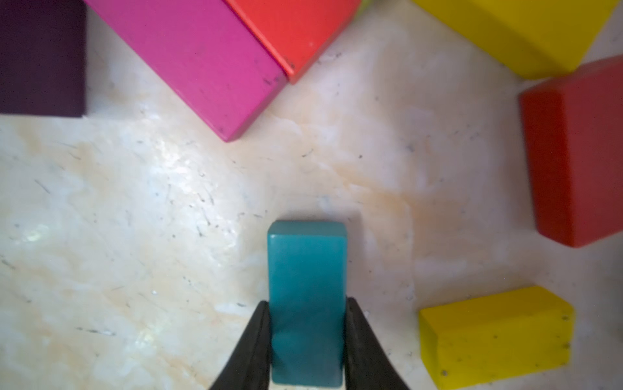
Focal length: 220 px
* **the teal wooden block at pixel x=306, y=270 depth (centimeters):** 8.2
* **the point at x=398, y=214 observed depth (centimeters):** 9.6
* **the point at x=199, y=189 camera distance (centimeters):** 9.0
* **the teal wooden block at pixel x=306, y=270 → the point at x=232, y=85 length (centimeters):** 6.4
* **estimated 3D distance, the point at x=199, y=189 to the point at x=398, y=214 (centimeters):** 8.5
